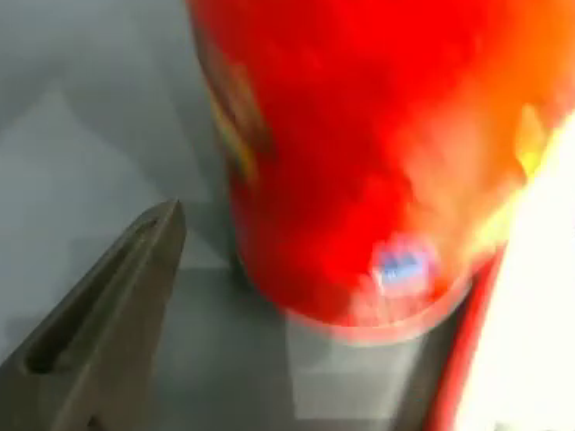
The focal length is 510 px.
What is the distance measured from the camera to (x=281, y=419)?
0.118m

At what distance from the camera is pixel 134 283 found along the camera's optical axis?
10.0 cm

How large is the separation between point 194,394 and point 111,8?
0.148 meters

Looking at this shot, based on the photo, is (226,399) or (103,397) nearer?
(103,397)

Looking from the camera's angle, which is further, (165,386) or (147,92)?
(147,92)

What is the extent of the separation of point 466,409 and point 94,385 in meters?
0.084

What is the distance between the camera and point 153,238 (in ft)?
0.367

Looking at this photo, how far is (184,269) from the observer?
0.140 meters

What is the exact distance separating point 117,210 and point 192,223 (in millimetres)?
22

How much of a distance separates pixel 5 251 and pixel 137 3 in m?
0.106

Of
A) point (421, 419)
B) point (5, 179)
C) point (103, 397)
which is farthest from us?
point (5, 179)

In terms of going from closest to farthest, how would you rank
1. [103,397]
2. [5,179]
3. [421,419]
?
1. [103,397]
2. [421,419]
3. [5,179]

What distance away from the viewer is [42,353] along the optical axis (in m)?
0.086

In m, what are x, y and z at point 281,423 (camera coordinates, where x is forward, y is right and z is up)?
(0.117, -0.001, -0.049)

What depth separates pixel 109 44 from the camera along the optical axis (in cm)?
19.0

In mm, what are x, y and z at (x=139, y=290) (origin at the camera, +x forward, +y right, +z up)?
(102, -28, -15)

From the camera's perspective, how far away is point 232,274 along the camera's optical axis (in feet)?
0.455

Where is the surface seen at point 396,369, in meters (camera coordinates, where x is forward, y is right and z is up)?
(0.121, 0.027, -0.038)

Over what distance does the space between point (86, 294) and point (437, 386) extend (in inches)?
3.22

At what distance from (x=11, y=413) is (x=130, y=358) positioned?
0.083 ft

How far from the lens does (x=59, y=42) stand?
192 millimetres

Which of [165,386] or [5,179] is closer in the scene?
[165,386]

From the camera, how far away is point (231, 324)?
131mm
